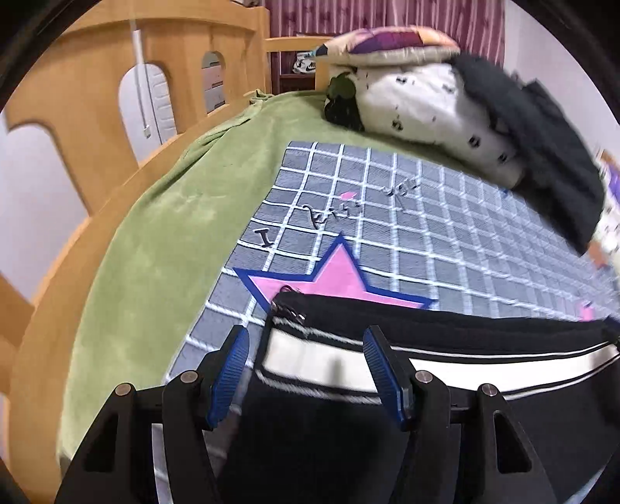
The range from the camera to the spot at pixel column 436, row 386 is 3 inches.
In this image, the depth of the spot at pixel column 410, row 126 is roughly 15 inches.
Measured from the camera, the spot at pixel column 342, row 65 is 17 inches away.
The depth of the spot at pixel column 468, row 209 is 12 inches.
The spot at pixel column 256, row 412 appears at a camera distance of 5 inches.
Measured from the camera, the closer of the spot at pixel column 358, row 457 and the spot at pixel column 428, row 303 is the spot at pixel column 358, row 457.
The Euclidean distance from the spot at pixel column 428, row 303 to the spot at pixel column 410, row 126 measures 15 inches.
